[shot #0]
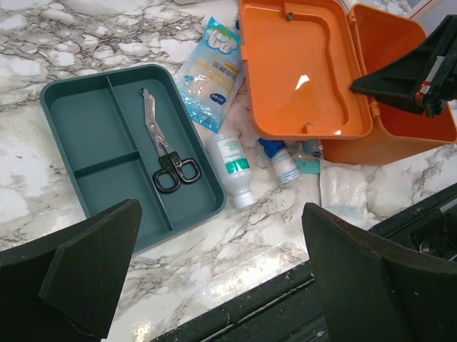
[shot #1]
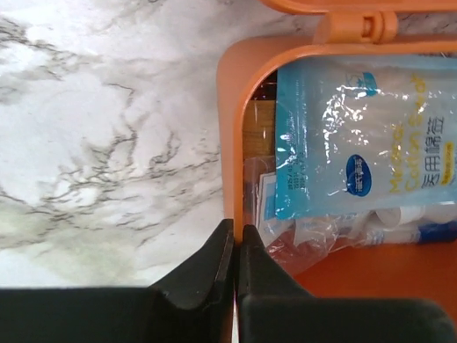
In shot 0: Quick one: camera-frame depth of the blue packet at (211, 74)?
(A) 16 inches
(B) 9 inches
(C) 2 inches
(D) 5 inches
(A) 16 inches
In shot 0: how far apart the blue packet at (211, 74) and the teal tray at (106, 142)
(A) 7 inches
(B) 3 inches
(A) 7 inches
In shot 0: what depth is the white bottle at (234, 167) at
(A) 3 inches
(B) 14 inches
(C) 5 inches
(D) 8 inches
(B) 14 inches
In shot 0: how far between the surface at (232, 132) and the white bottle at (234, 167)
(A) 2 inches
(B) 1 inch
(A) 2 inches
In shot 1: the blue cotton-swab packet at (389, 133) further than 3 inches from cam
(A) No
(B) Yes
(B) Yes
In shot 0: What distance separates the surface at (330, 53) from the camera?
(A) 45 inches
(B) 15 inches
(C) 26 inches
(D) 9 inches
(B) 15 inches
